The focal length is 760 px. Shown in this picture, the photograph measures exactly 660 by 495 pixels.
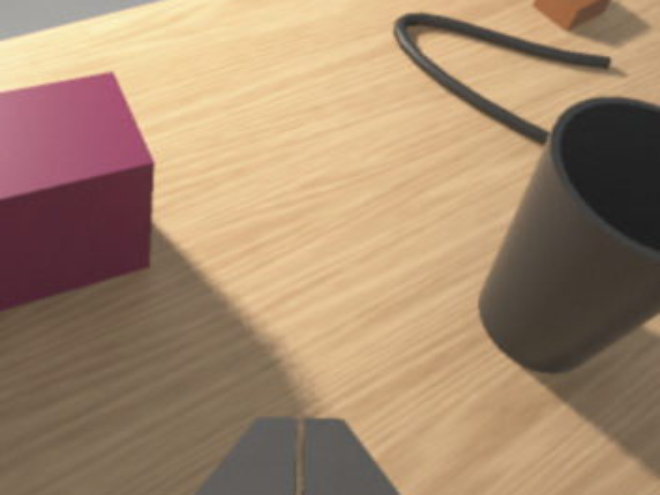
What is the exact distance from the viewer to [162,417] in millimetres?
246

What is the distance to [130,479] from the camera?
0.233 meters

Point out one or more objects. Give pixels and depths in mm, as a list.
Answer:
- cup (589, 269): 225 mm

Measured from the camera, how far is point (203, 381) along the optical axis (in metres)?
0.255

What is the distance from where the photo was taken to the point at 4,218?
8.49 inches

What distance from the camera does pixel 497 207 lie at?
12.87 inches

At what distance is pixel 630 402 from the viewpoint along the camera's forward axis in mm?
286

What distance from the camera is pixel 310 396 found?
0.260 meters

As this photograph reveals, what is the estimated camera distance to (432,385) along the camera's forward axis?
0.273 m
